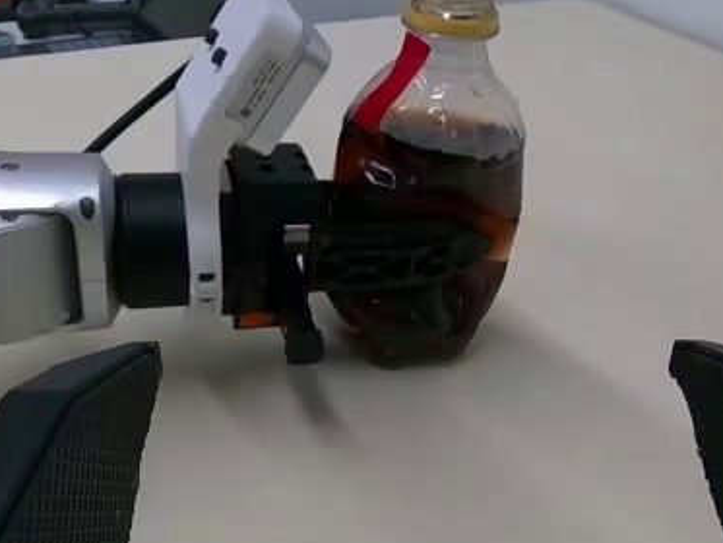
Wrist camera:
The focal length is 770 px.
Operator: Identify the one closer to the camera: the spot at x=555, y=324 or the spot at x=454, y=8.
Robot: spot at x=454, y=8
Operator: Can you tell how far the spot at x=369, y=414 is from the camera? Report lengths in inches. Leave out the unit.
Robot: 11.2
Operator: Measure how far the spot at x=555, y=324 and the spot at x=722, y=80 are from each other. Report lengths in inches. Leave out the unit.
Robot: 15.8
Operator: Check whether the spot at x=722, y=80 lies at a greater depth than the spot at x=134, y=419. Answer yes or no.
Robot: yes
